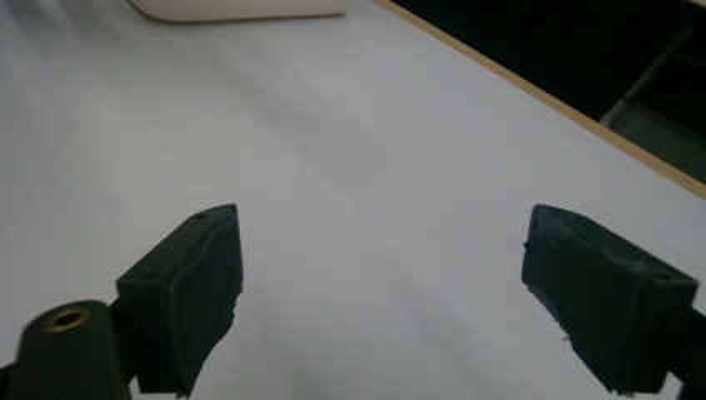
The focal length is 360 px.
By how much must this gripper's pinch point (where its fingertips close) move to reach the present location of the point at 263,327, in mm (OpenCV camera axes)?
(-45, 46, 37)

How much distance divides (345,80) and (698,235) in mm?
309

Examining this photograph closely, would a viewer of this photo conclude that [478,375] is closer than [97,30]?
Yes

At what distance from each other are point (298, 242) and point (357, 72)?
209 mm

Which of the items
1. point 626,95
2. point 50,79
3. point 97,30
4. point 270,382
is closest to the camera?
point 270,382

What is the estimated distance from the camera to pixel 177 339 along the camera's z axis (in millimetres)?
64

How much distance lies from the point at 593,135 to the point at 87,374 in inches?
17.04

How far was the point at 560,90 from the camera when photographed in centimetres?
151.9

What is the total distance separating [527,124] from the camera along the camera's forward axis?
34.6 centimetres

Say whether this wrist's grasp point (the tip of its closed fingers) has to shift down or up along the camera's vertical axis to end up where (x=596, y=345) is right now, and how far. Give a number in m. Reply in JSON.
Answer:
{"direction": "down", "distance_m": 0.020}

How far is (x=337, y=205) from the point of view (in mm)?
208

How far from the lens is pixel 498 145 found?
0.995 feet

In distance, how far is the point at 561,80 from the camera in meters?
1.50

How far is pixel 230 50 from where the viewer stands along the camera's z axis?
308 mm

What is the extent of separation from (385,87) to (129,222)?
0.24 meters

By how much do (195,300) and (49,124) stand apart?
198 millimetres

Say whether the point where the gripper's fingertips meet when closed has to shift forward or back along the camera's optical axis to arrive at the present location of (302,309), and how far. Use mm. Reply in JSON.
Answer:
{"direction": "forward", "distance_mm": 46}

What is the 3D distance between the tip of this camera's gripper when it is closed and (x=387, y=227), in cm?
9.5

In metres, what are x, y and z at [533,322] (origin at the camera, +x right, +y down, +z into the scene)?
(0.093, 0.063, 0.184)

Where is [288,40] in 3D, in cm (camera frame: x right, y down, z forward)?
(-6.1, -15.3, 34.8)

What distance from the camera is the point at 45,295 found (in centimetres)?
13.7

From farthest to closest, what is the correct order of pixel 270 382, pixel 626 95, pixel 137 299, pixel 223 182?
pixel 626 95 > pixel 223 182 > pixel 270 382 > pixel 137 299

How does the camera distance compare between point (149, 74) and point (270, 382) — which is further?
point (149, 74)

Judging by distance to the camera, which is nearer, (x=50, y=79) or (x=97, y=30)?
(x=50, y=79)

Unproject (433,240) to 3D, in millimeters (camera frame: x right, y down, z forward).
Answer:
(47, 23, 207)

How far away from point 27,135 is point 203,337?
0.19 meters

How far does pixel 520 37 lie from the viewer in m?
1.44
